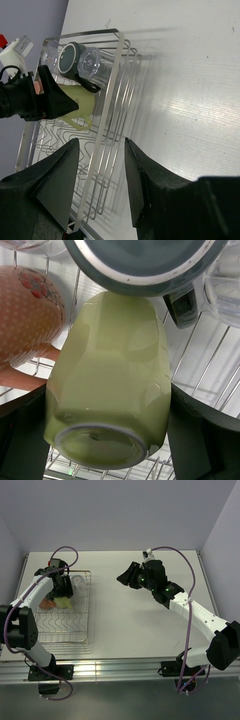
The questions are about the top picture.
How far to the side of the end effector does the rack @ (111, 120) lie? 0.5 inches right
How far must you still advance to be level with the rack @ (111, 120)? About 8.9 inches
